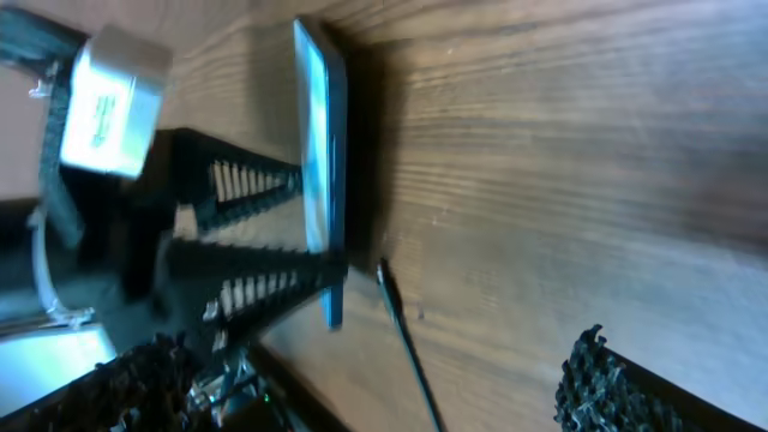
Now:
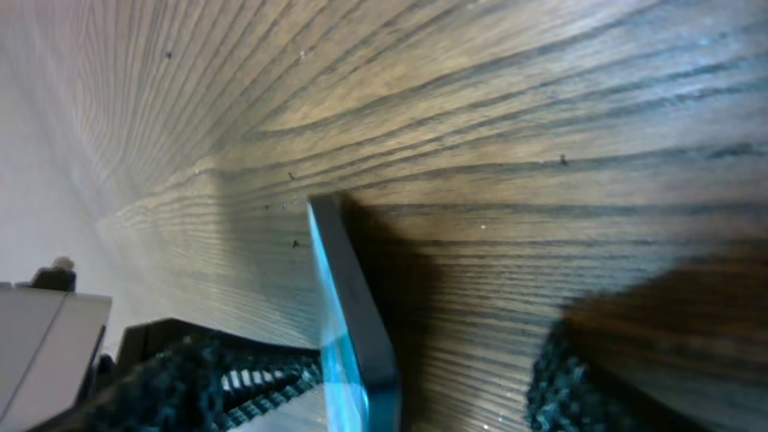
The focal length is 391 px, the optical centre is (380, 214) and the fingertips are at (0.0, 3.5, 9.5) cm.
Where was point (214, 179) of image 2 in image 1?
[247, 36]
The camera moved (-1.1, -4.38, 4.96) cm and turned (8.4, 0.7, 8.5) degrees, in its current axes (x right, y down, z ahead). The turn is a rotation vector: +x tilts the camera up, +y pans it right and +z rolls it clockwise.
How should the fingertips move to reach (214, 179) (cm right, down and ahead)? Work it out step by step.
Same point in image 1: (247, 36)
Lens distortion: small
Without the rotation = (247, 36) rotated by (-8.4, -0.7, -8.5) degrees = (229, 121)
Parallax in y = 121 - 179 = -58 px
Pixels from centre = 121 - 214 = -93 px
Depth = (focal length · move down - pixels from centre · move ahead) / parallax = (391 · (-4.38) - (-93) · 4.96) / (-58) = (-1712.58 - (-461.28)) / (-58) = -1251.3 / (-58) = 21.6 cm
Right of the camera = (x - centre x) · depth / focal length = (214 - 380) · 21.6 / 391 = -9.2 cm
Down from the camera = (y - centre y) · depth / focal length = (179 - 214) · 21.6 / 391 = -1.9 cm
Offset = (right, down, depth) - fingertips = (-9.2, -1.9, 21.6) - (0.0, 3.5, 9.5) = (-9.2, -5.4, 12.1) cm
Between the fingers? no
